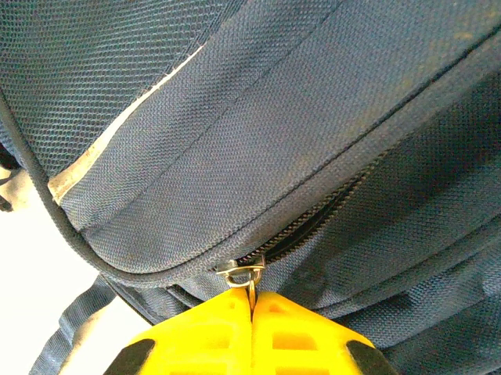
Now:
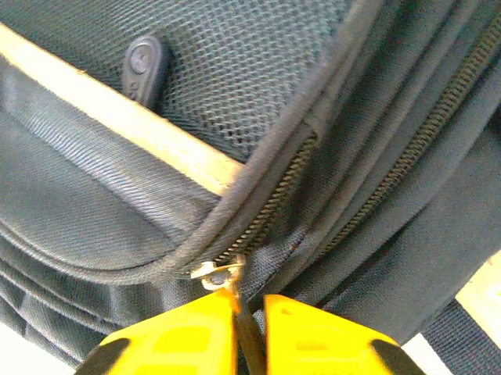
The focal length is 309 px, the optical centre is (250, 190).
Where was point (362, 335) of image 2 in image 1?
on the gripper
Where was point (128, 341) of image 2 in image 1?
on the gripper
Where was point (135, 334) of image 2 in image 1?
on the gripper
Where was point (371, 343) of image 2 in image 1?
on the gripper
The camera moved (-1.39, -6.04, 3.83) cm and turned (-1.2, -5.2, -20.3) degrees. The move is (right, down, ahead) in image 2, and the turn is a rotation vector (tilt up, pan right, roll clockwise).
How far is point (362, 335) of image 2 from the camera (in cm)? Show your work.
Match in image 1: it moves with the camera, so can't triangulate
Depth ~ 6.6 cm
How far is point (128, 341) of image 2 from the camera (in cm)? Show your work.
Match in image 1: it moves with the camera, so can't triangulate
Depth ~ 6.4 cm
